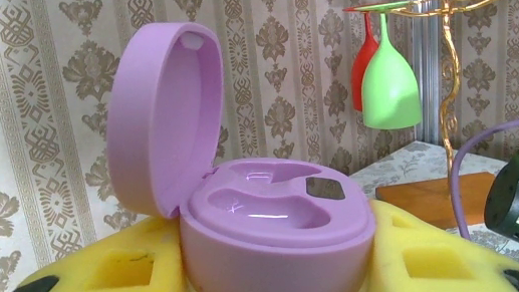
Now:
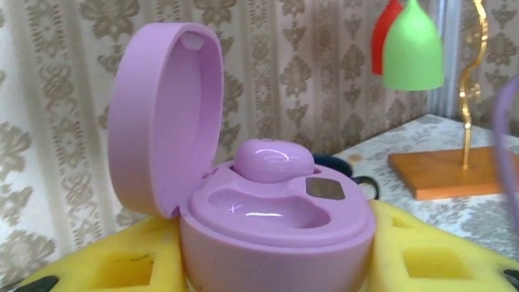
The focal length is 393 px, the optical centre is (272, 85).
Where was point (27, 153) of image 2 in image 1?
[14, 217]
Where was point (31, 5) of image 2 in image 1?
[15, 73]
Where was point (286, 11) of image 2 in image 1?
[266, 55]
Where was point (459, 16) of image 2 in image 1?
[437, 47]
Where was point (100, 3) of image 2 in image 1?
[83, 65]
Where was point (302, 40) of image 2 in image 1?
[284, 81]
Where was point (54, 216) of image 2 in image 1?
hidden
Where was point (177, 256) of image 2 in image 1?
on the gripper
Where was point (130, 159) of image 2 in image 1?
on the gripper
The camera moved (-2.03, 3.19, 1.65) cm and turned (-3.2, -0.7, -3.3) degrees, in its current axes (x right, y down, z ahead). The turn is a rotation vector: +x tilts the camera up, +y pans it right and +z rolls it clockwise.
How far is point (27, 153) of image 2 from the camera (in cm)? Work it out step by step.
Same point in image 1: (14, 217)
Lens distortion: small
Without the rotation = (14, 217) rotated by (3.2, 0.7, 3.3) degrees = (18, 178)
Disparity in y = 178 - 153 = 25 px
Pixels from centre = 178 - 85 = 93 px
Depth = (focal length · move down - pixels from centre · move ahead) / disparity = (393 · 3.19 - 93 · 1.65) / 25 = (1253.67 - 153.45) / 25 = 1100.22 / 25 = 44.0 cm
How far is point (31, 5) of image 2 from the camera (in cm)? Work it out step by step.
Same point in image 1: (15, 73)
Lens distortion: small
Without the rotation = (15, 73) rotated by (3.2, 0.7, 3.3) degrees = (22, 37)
Disparity in y = 37 - 5 = 32 px
Pixels from centre = 37 - 85 = -48 px
Depth = (focal length · move down - pixels from centre · move ahead) / disparity = (393 · 3.19 - (-48) · 1.65) / 32 = (1253.67 - (-79.2)) / 32 = 1332.87 / 32 = 41.7 cm
